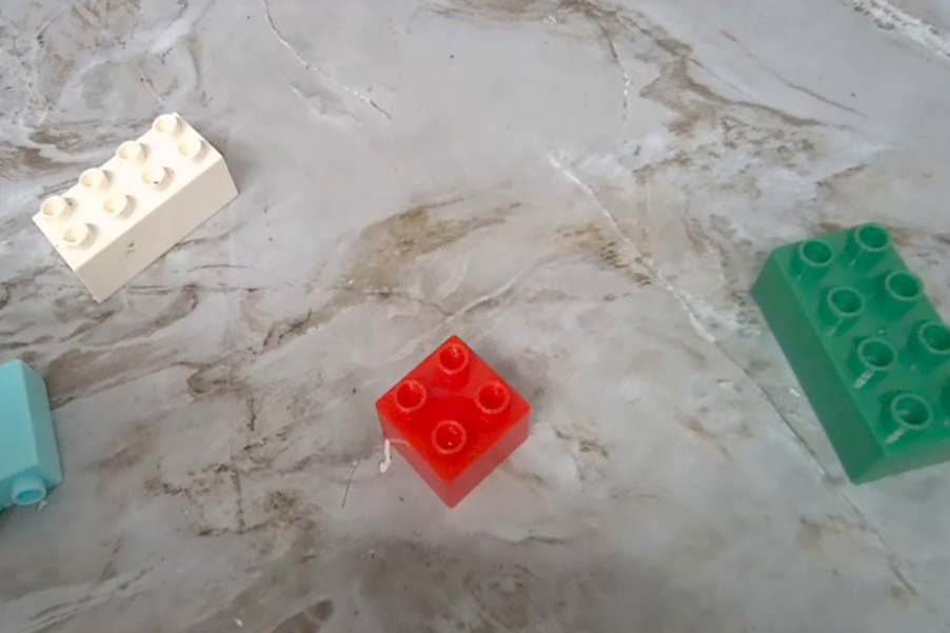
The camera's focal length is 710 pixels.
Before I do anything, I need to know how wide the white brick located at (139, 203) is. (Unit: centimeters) The white brick located at (139, 203): about 3.6 cm.
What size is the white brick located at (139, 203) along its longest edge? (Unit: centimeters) 6.3 cm.
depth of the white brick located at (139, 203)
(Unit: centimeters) Roughly 24.7 cm.
